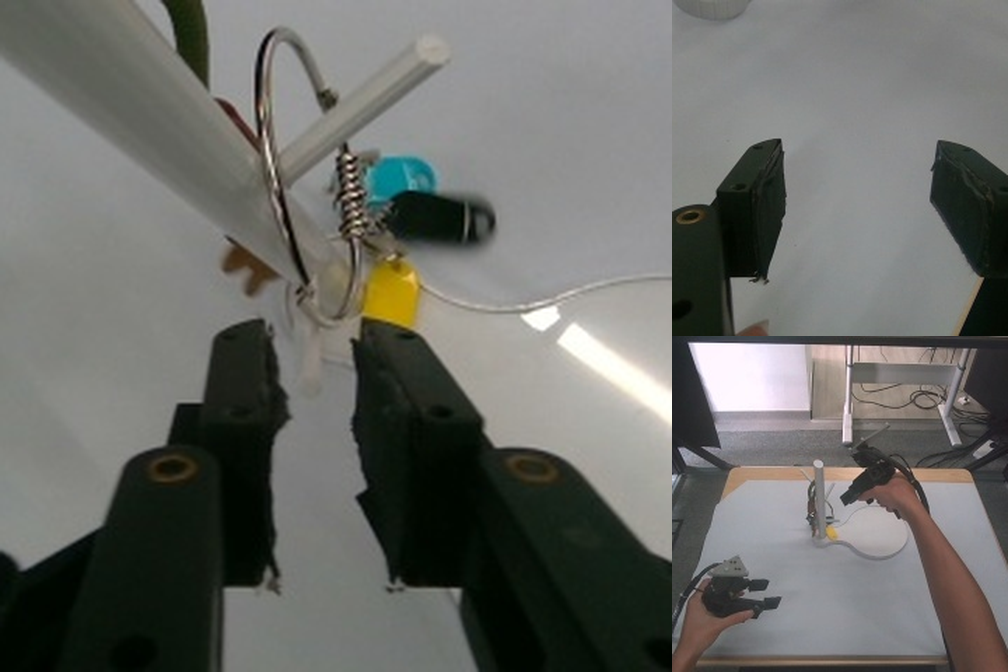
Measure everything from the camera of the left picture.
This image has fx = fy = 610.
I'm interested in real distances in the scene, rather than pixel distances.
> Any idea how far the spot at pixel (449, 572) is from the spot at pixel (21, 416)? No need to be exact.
The vector from the spot at pixel (449, 572) to the spot at pixel (21, 416) has a length of 0.30 m.
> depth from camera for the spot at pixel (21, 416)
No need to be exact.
The z-distance from the camera to the spot at pixel (21, 416) is 0.32 m.
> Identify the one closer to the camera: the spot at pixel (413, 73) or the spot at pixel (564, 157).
Looking at the spot at pixel (413, 73) and the spot at pixel (564, 157), what sits nearer the lens is the spot at pixel (413, 73).
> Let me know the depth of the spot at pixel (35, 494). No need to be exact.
Measured from the camera, the spot at pixel (35, 494) is 0.31 m away.
